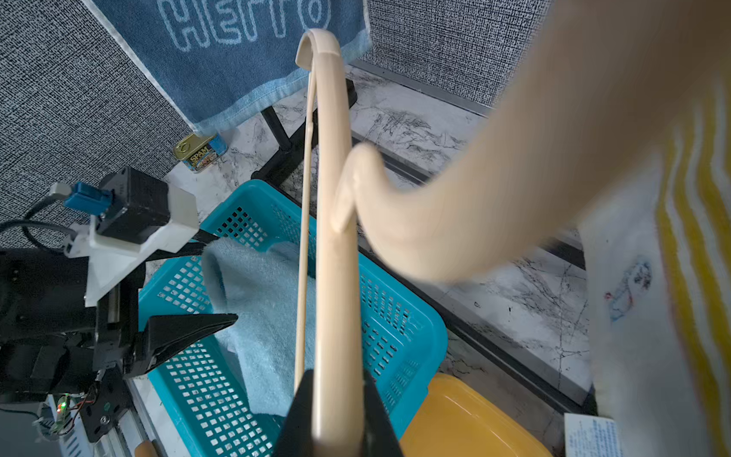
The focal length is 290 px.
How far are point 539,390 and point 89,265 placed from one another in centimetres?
43.3

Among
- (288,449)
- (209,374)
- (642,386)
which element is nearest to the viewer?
(288,449)

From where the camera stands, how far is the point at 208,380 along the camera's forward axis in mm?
367

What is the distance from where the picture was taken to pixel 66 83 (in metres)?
0.47

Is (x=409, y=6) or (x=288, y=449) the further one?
(x=409, y=6)

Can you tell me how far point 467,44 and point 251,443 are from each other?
0.65m

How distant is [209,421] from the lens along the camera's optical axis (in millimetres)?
317

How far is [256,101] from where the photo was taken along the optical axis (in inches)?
13.46

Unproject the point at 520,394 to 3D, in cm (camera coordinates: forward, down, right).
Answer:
(35.7, 18.0, 17.8)

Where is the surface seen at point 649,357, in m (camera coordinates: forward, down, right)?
(0.192, 0.072, 0.169)

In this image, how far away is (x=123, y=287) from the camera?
0.636ft

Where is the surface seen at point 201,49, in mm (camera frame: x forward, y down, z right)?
(279, -172, -170)

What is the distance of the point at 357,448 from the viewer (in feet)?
0.22

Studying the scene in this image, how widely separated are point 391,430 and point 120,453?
54.6 centimetres

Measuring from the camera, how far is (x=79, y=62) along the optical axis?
18.62 inches

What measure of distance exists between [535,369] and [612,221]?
19.5cm

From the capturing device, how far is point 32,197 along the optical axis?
506 mm

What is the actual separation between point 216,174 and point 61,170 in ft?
0.98

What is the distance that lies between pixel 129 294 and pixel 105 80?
55.5 centimetres

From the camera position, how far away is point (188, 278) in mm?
409

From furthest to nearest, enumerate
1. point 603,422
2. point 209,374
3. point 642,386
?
point 209,374, point 603,422, point 642,386

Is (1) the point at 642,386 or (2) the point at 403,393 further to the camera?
(2) the point at 403,393

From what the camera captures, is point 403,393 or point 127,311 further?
point 403,393
